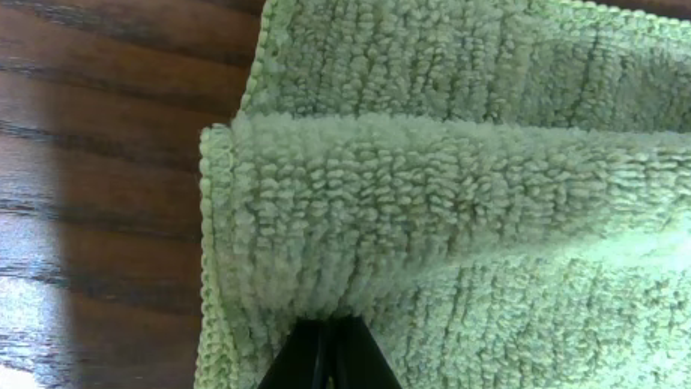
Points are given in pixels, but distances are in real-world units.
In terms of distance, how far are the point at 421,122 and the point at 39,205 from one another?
66 mm

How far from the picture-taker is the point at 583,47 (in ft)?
0.303

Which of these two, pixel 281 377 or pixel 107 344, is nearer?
pixel 281 377

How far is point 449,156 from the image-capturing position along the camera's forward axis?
0.083 m

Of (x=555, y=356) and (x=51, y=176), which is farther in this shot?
(x=555, y=356)

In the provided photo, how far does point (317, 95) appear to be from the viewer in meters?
0.083

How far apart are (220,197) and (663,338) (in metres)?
0.099

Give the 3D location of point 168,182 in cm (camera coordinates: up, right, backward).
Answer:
(0.2, -3.1, -8.4)

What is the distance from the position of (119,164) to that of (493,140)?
0.064 metres

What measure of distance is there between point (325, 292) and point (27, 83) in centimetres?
5.8

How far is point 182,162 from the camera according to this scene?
3.28 inches

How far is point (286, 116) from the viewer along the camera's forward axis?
8.2 cm

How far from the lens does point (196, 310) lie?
9.2 centimetres

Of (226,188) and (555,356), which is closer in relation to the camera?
(226,188)

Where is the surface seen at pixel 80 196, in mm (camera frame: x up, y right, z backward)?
(0, -45, -80)

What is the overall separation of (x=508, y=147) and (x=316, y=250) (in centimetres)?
3.8

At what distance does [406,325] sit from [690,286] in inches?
2.49

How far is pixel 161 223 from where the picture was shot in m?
0.085

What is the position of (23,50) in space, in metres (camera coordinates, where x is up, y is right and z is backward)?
(0.022, -0.050, -0.072)

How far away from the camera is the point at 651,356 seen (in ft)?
0.361

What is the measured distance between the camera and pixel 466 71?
8.8cm
